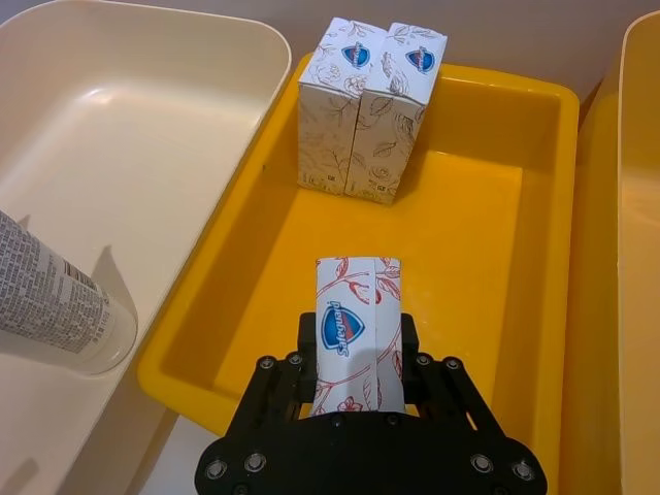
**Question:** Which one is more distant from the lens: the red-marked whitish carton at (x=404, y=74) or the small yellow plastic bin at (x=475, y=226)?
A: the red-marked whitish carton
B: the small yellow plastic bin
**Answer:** B: the small yellow plastic bin

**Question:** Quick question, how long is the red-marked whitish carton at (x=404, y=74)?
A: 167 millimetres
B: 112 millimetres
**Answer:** B: 112 millimetres

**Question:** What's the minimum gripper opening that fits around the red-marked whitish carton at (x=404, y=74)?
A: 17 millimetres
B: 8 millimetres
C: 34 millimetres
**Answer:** C: 34 millimetres

